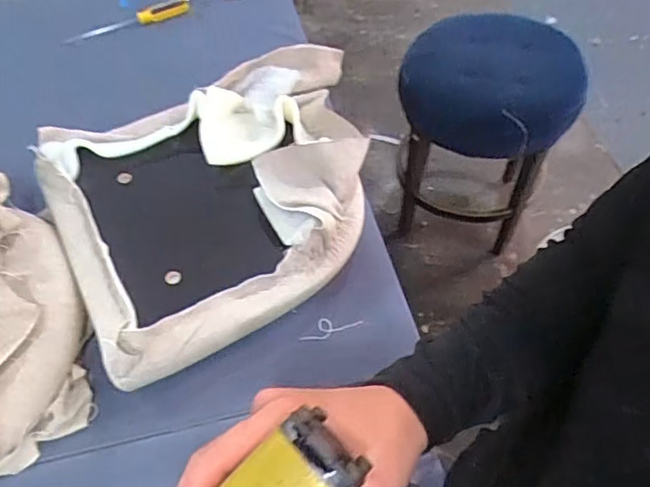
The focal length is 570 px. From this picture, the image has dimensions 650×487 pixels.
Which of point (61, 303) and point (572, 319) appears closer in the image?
point (572, 319)

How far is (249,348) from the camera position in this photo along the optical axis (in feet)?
2.62

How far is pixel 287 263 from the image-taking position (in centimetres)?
80.6

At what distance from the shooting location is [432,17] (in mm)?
2099

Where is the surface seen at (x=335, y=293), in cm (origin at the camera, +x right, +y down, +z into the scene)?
(1.5, 7.2, 82.6)

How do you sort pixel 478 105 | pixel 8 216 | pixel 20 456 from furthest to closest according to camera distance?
pixel 478 105 > pixel 8 216 > pixel 20 456

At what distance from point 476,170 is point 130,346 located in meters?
1.45

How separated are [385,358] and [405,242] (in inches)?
36.44

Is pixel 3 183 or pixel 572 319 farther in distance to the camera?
pixel 3 183

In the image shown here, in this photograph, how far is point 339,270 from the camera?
0.83m

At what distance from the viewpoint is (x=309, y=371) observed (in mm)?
823

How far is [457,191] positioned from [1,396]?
1518mm

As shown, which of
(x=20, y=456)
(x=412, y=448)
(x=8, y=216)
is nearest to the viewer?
(x=412, y=448)

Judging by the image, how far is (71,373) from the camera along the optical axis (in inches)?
30.84

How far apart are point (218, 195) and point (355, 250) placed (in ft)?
0.87

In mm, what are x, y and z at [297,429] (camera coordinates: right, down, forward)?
(-12, 80, 245)

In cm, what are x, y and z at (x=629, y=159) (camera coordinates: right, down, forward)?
(101.1, -27.9, 194.7)

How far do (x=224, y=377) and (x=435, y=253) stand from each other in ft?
3.61

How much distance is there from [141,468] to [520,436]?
1.898ft

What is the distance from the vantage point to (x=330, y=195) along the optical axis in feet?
2.78

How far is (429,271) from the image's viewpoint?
68.38 inches

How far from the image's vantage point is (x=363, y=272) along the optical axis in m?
0.85

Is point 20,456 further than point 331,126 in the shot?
No
